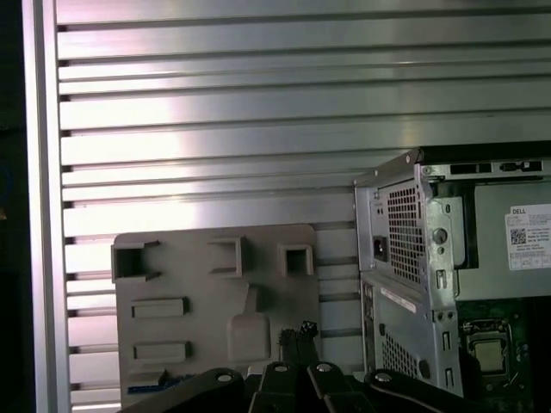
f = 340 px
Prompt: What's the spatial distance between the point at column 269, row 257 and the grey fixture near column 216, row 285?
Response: 64 mm

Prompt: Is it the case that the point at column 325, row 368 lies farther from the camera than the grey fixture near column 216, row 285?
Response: no

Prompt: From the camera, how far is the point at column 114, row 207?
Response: 374 mm

